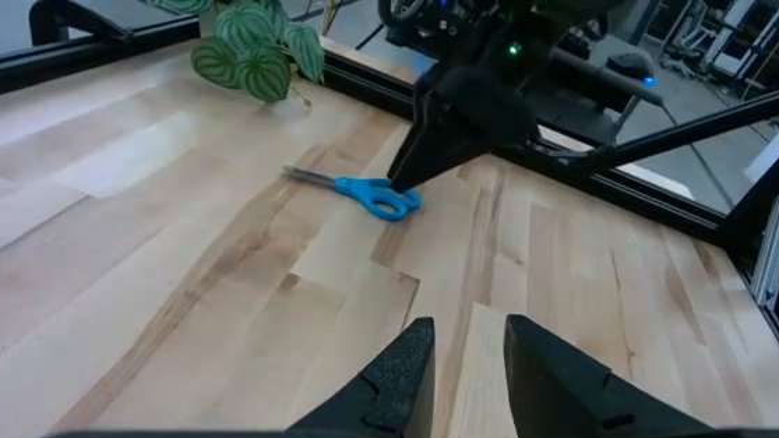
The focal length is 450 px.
Input: Identify whether the blue scissors is left or right of the gripper in the image. Reply in plain English.
Output: Left, judging by the image.
Input: How far is the blue scissors in front of your fingers, counting only the gripper's forward direction? Reply in plain English.
Output: It's 300 mm.
